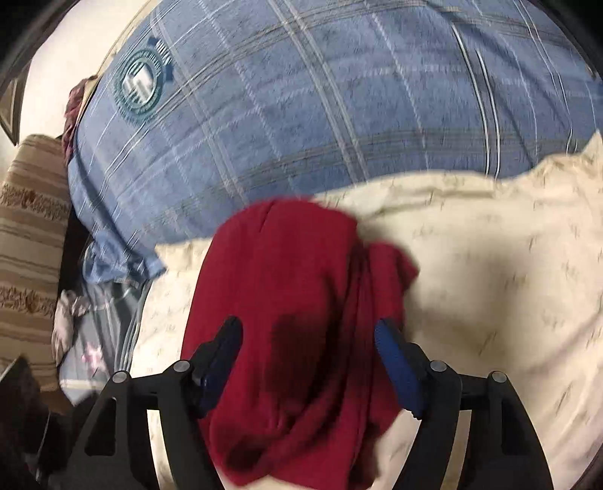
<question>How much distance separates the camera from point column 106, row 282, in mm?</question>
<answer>435 millimeters.</answer>
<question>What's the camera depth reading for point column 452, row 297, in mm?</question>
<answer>146 millimeters.</answer>
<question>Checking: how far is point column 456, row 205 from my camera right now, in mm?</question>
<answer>190 millimeters.</answer>
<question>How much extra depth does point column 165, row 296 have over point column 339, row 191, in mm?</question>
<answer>110 millimeters.</answer>
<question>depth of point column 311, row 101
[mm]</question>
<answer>199 millimeters.</answer>
